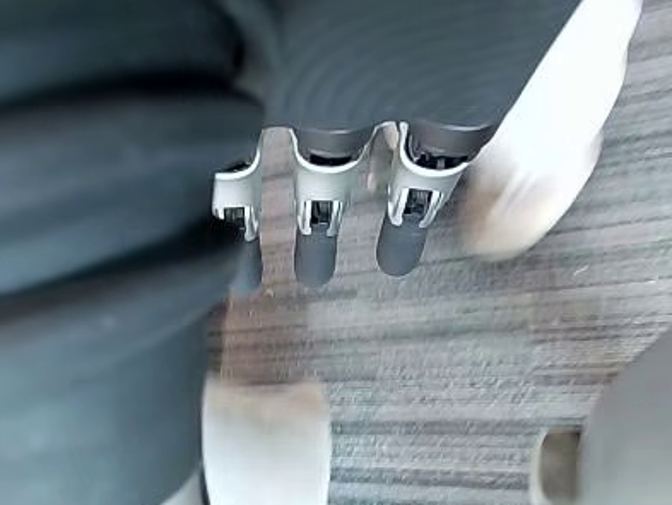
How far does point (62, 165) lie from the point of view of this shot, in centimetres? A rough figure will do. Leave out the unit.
4

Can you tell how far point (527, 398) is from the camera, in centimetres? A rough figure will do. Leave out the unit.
48

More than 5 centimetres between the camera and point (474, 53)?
yep

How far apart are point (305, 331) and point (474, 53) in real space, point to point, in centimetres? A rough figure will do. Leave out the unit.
51

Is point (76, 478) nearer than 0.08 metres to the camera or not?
yep

